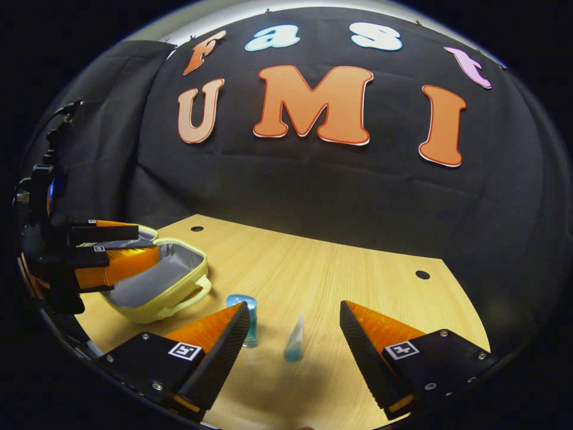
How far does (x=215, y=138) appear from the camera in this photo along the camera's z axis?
24.97 inches

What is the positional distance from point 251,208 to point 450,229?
2.395 feet

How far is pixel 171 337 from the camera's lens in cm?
7.6

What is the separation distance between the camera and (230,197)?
0.73 meters

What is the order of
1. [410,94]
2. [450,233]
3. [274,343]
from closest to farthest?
[274,343], [410,94], [450,233]

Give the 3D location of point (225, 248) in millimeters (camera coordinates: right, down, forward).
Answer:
(-199, 120, 591)

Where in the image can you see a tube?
(295,340)

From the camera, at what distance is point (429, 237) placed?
519 mm

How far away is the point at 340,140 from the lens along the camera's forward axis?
499 millimetres

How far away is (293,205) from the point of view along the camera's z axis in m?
0.65

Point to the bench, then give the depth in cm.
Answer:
[326,275], 48.3 cm

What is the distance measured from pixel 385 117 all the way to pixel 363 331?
0.57 m

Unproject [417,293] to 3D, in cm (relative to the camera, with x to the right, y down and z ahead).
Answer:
(34.5, 23.3, 37.9)

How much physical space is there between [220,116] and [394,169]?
62.3 cm

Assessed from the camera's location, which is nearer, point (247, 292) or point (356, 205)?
point (247, 292)

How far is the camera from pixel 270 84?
489mm

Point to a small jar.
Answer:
(252,333)

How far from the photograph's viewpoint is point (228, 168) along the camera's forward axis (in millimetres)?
670

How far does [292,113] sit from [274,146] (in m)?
0.13

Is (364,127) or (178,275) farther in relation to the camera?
(364,127)
